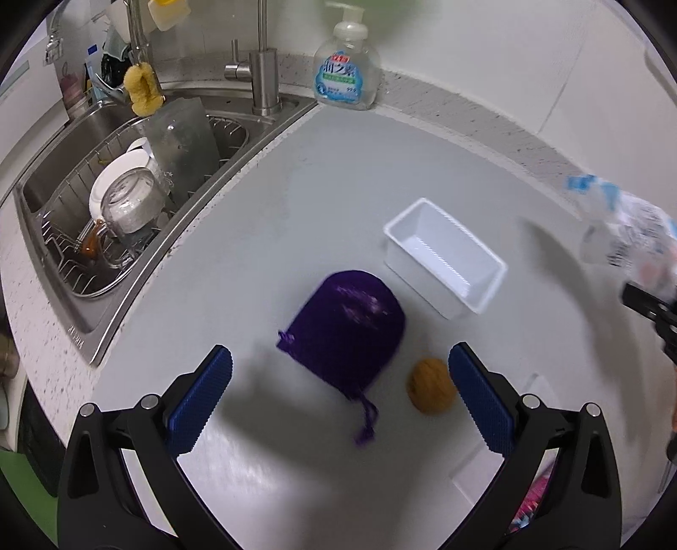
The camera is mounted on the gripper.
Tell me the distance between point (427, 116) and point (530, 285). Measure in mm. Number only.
265
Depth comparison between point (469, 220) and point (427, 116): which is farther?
point (427, 116)
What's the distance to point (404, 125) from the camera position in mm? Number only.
296
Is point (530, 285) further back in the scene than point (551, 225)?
No
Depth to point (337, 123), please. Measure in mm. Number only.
280
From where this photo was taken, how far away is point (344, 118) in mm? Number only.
288
